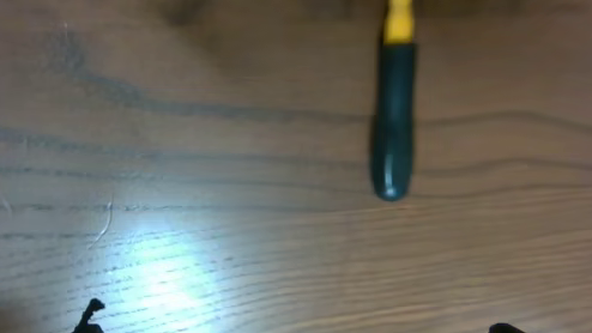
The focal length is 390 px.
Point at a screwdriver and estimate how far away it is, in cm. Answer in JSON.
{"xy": [394, 117], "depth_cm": 18.6}
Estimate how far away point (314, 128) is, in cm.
19.6
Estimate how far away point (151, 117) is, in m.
0.183
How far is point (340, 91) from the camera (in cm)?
19.2
